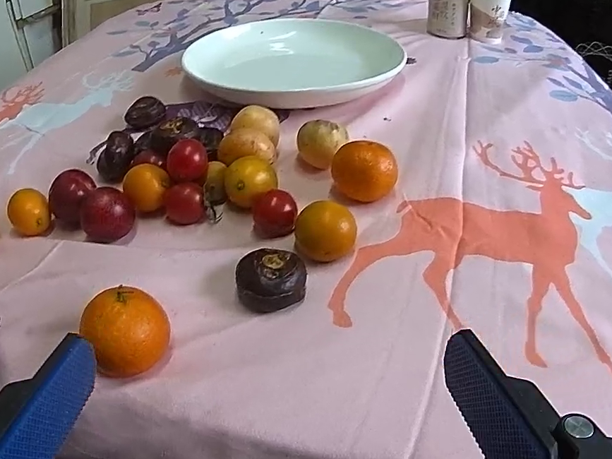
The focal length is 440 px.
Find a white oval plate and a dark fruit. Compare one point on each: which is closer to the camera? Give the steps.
White oval plate: at (295, 61), depth ≈ 51.5 cm
Dark fruit: at (272, 280), depth ≈ 23.1 cm
Compare the depths: 23.1 < 51.5
Closer to the camera: dark fruit
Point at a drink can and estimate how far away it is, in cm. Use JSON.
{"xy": [448, 8], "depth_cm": 57.1}
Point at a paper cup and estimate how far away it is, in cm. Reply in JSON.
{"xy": [490, 13], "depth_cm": 54.6}
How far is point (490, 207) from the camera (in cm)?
29.1
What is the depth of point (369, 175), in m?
0.289
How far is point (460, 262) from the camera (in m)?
0.252
